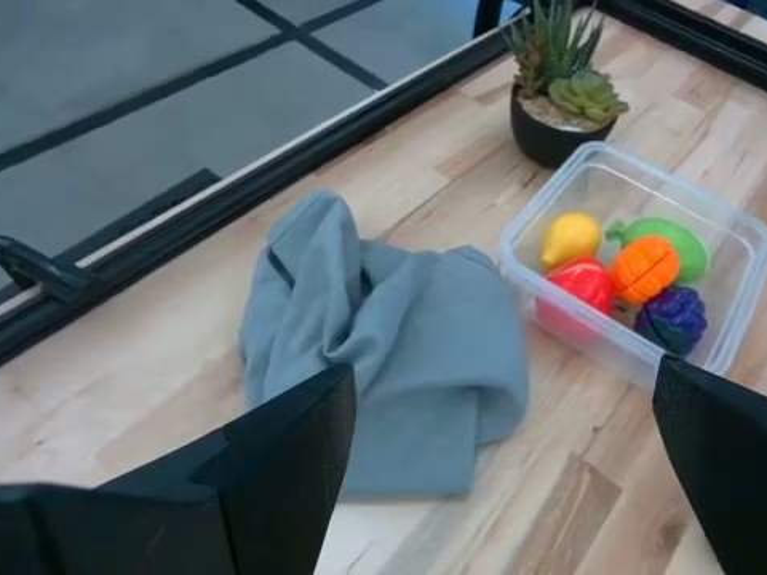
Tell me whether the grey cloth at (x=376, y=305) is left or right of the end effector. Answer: left
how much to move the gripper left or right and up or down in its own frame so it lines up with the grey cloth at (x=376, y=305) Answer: Left: 5.7 cm; down: 5.8 cm
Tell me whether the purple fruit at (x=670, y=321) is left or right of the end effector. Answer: right
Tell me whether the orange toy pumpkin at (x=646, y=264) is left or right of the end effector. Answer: right
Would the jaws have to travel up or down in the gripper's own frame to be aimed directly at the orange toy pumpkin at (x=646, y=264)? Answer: Down
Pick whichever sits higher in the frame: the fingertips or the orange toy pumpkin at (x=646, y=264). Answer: The orange toy pumpkin at (x=646, y=264)
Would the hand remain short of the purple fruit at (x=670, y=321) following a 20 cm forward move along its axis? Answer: Yes
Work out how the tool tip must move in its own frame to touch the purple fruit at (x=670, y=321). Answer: Right: 14.1 cm; down: 8.7 cm; forward: 23.8 cm
